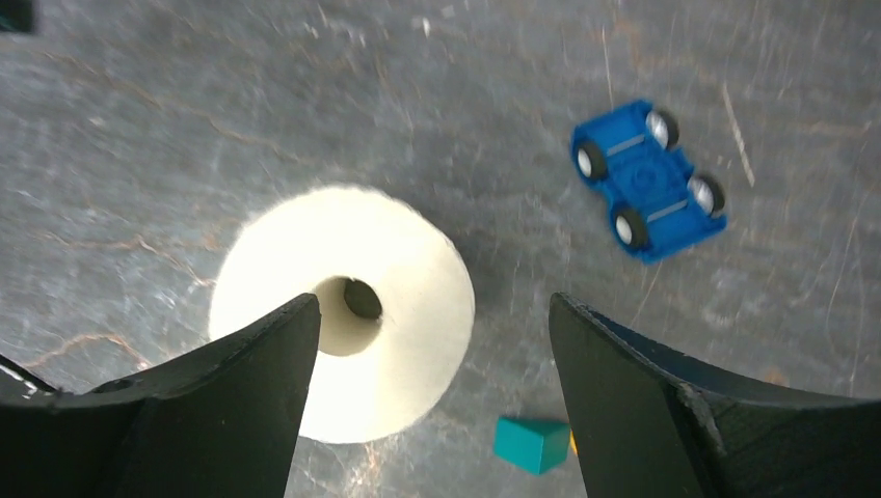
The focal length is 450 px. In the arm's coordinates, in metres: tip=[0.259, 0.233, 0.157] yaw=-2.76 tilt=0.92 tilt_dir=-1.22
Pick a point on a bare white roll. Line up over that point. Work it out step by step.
Bare white roll: pixel (341, 233)
Where the gripper would land: (432, 293)
Gap right in the picture ≈ -0.039 m
Gap up in the picture ≈ 0.026 m
Picture right, in the arm's axes = (cos(yaw), sin(yaw)) = (cos(-2.76), sin(-2.76)) = (-0.928, -0.372)
Picture up, in the arm's axes = (-sin(yaw), cos(yaw)) = (0.372, -0.928)
Move = gap right × picture right + gap up × picture up = -0.039 × (-0.928, -0.372) + 0.026 × (0.372, -0.928) = (0.046, -0.010) m
New position = tip + move = (0.259, 0.233) + (0.046, -0.010) = (0.305, 0.223) m
Length of the move = √(0.046² + (-0.010)²) = 0.047 m
Lined up before the move (within 0.02 m)? 0.047 ≥ 0.02, so no
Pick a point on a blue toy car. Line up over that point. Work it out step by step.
Blue toy car: pixel (665, 199)
Where the gripper would land: (432, 293)
Gap right in the picture ≈ 0.139 m
Gap up in the picture ≈ 0.051 m
Picture right, in the arm's axes = (cos(yaw), sin(yaw)) = (cos(-2.76), sin(-2.76)) = (-0.928, -0.372)
Picture up, in the arm's axes = (-sin(yaw), cos(yaw)) = (0.372, -0.928)
Move = gap right × picture right + gap up × picture up = 0.139 × (-0.928, -0.372) + 0.051 × (0.372, -0.928) = (-0.110, -0.099) m
New position = tip + move = (0.259, 0.233) + (-0.110, -0.099) = (0.149, 0.134) m
Length of the move = √((-0.110)² + (-0.099)²) = 0.148 m
Lined up before the move (within 0.02 m)? 0.148 ≥ 0.02, so no
